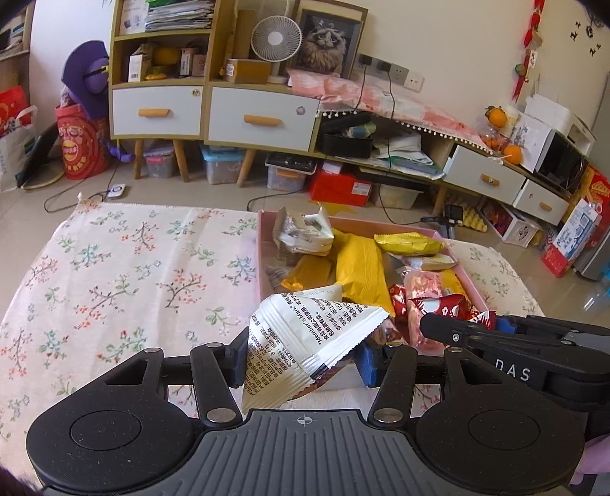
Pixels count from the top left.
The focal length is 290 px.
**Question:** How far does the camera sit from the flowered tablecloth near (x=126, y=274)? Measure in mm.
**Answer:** 272mm

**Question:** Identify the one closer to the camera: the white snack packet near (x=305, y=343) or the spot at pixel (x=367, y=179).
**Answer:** the white snack packet near (x=305, y=343)

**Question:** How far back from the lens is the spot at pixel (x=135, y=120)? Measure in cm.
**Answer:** 80.4cm

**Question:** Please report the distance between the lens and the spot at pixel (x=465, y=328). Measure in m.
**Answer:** 0.152m

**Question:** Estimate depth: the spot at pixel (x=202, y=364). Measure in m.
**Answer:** 0.084m

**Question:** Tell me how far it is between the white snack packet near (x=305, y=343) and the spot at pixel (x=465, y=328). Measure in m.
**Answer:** 0.104m

